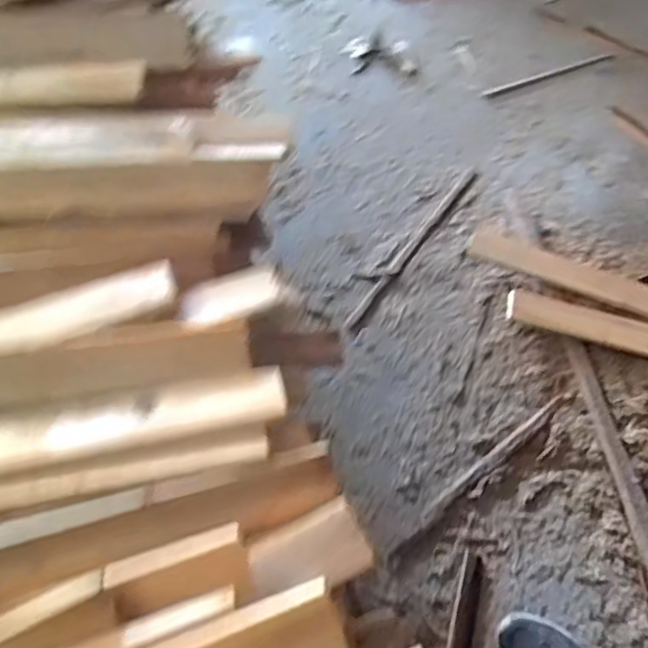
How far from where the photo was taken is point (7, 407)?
2.125 feet

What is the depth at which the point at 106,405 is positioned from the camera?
2.143 ft

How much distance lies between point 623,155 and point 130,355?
1243 mm

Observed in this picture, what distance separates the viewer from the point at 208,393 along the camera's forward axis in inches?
26.51

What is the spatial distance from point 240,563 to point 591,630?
2.370 feet

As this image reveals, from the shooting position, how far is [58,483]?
1.982 feet

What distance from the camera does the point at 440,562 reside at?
1066mm

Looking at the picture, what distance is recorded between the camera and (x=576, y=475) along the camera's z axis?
44.37 inches

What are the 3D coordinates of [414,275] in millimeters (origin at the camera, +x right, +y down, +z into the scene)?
(186, -100, 1306)

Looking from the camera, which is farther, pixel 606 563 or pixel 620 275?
pixel 620 275

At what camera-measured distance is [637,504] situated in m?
1.099

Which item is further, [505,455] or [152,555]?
[505,455]

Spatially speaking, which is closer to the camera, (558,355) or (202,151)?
(202,151)

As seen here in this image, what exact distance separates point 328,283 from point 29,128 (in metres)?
0.630

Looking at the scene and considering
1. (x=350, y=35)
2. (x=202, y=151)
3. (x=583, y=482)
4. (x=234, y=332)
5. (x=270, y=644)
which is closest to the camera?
(x=270, y=644)

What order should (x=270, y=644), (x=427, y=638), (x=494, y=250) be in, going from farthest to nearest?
(x=494, y=250), (x=427, y=638), (x=270, y=644)

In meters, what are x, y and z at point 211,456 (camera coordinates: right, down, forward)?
(-0.113, 0.133, 0.642)

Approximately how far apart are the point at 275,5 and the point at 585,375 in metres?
1.169

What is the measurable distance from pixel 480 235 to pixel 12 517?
1003 mm

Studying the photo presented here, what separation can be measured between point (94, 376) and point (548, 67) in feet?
4.891

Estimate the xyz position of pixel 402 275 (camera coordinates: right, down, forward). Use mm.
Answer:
(161, -100, 1302)

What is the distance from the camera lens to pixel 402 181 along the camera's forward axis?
140.4 cm

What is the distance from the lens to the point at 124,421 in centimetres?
64.3
